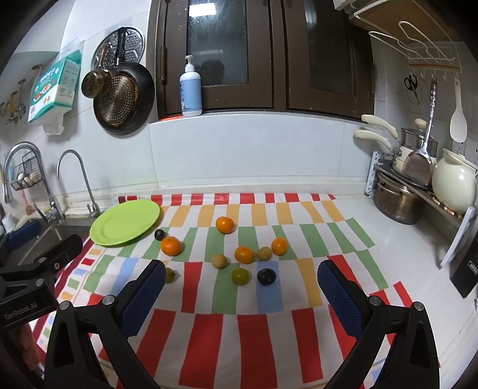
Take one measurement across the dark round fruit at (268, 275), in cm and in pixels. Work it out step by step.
Actual size ≈ 3.0 cm
Edge pixels: (258, 280), (275, 272)
Size in pixels = sqrt((275 - 258)^2 + (280 - 272)^2) = 19 px
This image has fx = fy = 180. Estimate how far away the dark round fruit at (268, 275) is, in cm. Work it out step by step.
Depth = focal length * actual size / size in pixels = 180 * 3.0 / 19 = 28.4 cm
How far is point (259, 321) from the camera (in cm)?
22.6
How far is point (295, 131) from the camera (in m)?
0.48
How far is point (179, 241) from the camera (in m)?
0.39
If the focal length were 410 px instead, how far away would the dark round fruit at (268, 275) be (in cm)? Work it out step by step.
Depth = focal length * actual size / size in pixels = 410 * 3.0 / 19 = 64.7 cm
